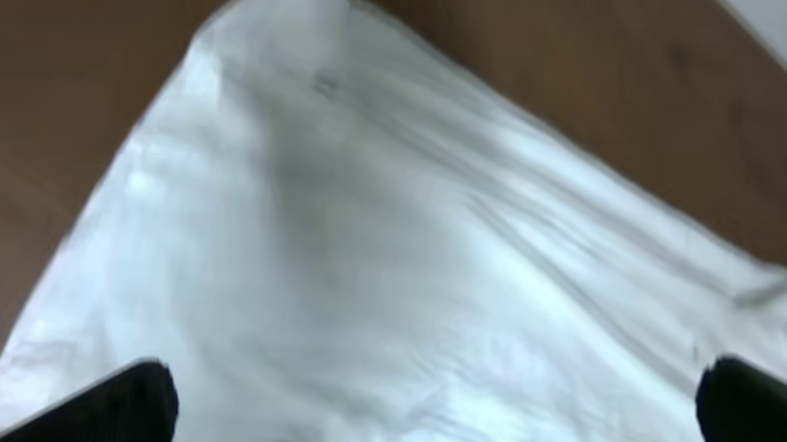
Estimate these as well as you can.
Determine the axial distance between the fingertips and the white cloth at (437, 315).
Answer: 259 millimetres
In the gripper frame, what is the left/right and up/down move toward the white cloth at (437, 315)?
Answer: 1 millimetre to the left, 192 millimetres down
